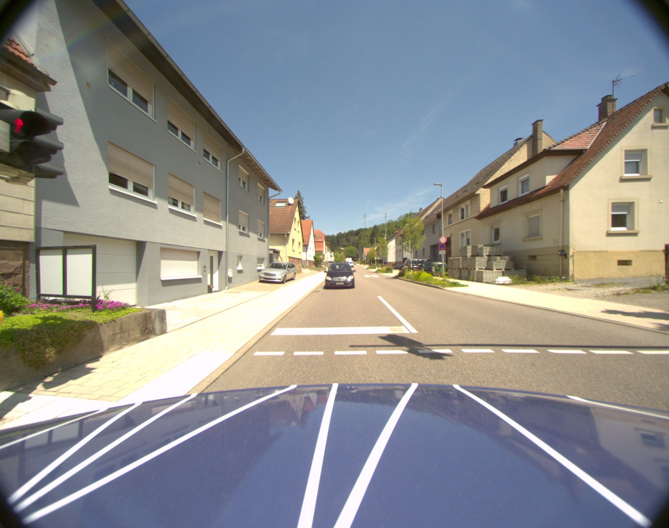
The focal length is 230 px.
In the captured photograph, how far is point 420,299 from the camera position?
10270 millimetres

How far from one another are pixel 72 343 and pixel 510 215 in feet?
70.4

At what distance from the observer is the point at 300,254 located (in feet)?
106

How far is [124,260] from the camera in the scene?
7.24 metres

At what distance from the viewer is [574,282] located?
12.2m

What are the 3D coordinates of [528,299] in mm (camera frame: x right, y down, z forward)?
(7580, 1298, 9218)

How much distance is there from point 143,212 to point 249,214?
8.34 meters

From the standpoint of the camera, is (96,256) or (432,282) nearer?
(96,256)

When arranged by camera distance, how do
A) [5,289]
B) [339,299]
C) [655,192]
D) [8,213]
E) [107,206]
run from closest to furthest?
[5,289] < [8,213] < [107,206] < [339,299] < [655,192]

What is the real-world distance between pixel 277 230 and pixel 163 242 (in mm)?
18366

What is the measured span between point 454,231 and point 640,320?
2051cm

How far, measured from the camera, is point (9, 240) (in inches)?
175

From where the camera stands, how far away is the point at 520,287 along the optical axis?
1242cm

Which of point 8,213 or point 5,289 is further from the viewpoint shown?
point 8,213

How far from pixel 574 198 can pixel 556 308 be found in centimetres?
842

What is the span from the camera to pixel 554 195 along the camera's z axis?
12854 millimetres

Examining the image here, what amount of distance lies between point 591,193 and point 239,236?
1921 cm

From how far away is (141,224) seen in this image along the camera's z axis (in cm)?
740

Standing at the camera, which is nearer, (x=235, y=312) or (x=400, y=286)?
(x=235, y=312)

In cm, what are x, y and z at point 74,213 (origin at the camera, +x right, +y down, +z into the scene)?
(-621, -126, 558)

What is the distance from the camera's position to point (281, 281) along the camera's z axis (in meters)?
15.8

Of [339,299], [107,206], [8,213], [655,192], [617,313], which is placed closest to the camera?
[8,213]

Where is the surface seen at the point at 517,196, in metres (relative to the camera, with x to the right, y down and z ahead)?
(12.37, -4.75, 15.99)
